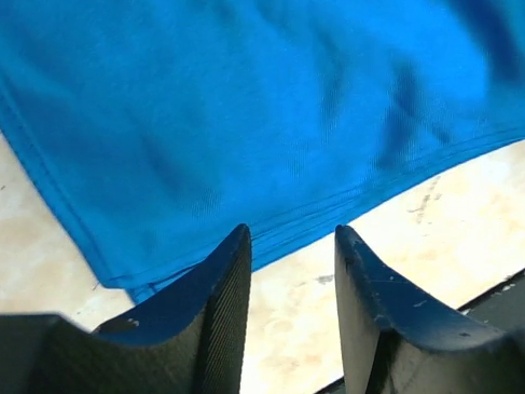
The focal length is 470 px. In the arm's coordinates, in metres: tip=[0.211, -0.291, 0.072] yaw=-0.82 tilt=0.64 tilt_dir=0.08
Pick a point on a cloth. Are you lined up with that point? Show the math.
Cloth: at (236, 69)
Where the gripper would land if lowered straight down: (236, 176)
Offset right in the image ~ 0.001 m
Offset up in the image ~ 0.045 m
Image right, in the arm's axes = (cos(yaw), sin(yaw)) = (cos(-0.82), sin(-0.82)) = (0.682, -0.731)
Image up, in the arm's axes = (-sin(yaw), cos(yaw)) = (0.731, 0.682)
Move = offset right * image right + offset up * image up = 0.001 * (0.682, -0.731) + 0.045 * (0.731, 0.682) = (0.034, 0.030) m
Target = tip + move = (0.211, -0.291) + (0.034, 0.030) = (0.245, -0.261) m
Distance to move = sqrt(0.034**2 + 0.030**2) = 0.045 m
Lined up (within 0.02 m)? 0.045 >= 0.02, so no
